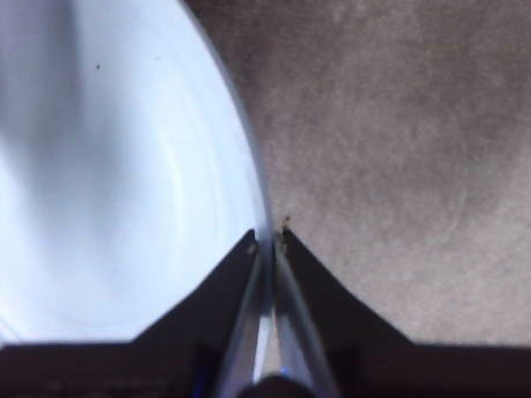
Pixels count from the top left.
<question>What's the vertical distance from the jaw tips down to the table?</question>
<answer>12.9 cm</answer>
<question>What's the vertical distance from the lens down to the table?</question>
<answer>24.4 cm</answer>
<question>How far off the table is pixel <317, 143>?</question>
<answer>0.0 cm</answer>
